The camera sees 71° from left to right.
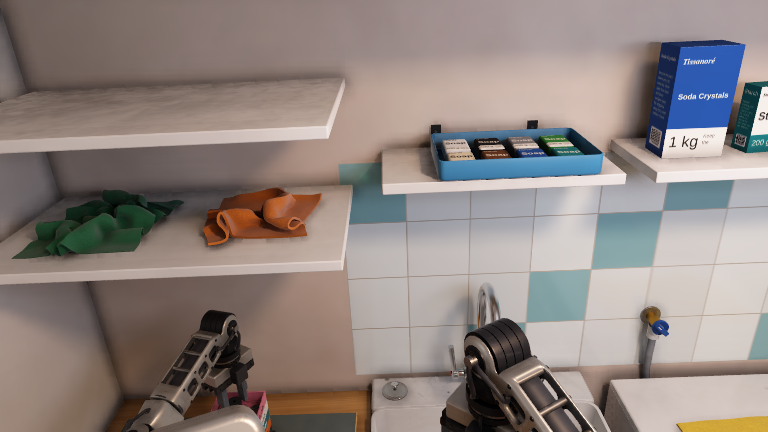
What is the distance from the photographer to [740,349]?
1.421m

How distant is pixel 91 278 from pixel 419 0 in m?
0.793

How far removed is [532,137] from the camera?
114.4cm

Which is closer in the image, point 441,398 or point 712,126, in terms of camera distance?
point 712,126

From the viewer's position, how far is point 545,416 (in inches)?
22.15

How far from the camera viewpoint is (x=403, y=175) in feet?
3.373

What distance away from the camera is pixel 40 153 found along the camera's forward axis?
1.173m

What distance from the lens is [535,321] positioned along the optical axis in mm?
1381

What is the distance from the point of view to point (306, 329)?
1.389 meters

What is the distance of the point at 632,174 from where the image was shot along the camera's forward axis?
1219mm

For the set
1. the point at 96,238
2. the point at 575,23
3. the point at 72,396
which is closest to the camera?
the point at 96,238

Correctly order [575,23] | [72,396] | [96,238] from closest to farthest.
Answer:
[96,238], [575,23], [72,396]

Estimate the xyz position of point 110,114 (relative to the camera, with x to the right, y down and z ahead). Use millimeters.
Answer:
(-455, -169, 893)

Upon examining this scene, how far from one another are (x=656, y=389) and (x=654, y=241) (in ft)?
1.308

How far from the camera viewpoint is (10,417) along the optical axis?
1049 millimetres

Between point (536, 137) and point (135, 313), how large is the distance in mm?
1067

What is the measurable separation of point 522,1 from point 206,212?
769 millimetres

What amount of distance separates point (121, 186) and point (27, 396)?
18.63 inches

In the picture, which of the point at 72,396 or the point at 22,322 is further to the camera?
the point at 72,396

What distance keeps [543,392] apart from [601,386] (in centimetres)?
102.6

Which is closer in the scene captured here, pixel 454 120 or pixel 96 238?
pixel 96 238

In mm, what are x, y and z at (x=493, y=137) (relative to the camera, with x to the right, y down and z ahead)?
(233, -167, 1144)

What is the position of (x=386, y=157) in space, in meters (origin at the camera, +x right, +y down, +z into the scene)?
(0.005, -0.124, 1.134)
